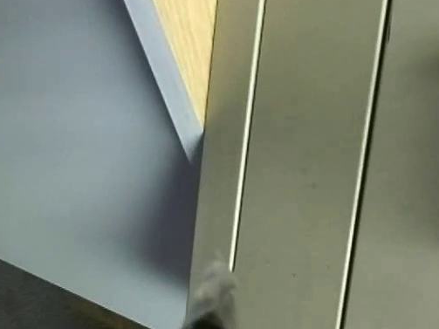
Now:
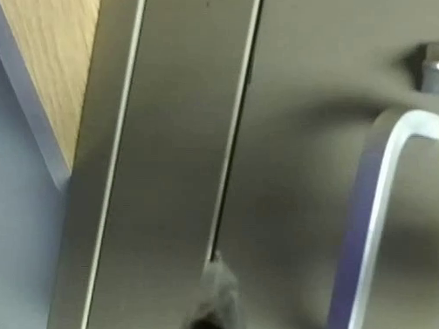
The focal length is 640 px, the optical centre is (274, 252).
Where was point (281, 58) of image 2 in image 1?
[420, 16]
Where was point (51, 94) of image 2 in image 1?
[186, 62]
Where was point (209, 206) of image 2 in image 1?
[353, 147]
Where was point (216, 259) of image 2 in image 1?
[365, 190]
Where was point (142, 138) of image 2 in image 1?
[278, 94]
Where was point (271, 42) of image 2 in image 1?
[409, 3]
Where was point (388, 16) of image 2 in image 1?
out of view
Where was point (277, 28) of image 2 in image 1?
out of view
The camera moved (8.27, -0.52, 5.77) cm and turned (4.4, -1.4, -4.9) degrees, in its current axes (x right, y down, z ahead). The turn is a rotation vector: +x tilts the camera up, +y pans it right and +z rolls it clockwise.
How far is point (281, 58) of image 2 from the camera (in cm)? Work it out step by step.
Same point in image 1: (420, 16)
Lens distortion: small
Without the rotation = (420, 16) rotated by (-4.4, 1.4, 4.9) degrees = (450, 83)
Shift in x = 450 − 281 = 169 px
Pixels from centre = 450 − 274 = 176 px
Depth = (focal length × move right − pixels from centre × move ahead) ÷ shift = (640 × 8.27 − 176 × 5.77) ÷ 169 = (5292.8 − 1015.52) ÷ 169 = 4277.28 ÷ 169 = 25.3 cm
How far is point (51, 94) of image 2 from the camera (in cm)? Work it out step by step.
Same point in image 1: (186, 62)
Lens distortion: small
Without the rotation = (186, 62) rotated by (-4.4, 1.4, 4.9) degrees = (218, 109)
Shift in x = 218 − 51 = 167 px
Pixels from centre = 218 − 274 = -56 px
Depth = (focal length × move right − pixels from centre × move ahead) ÷ shift = (640 × 8.27 − (-56) × 5.77) ÷ 167 = (5292.8 − (-323.12)) ÷ 167 = 5615.92 ÷ 167 = 33.6 cm
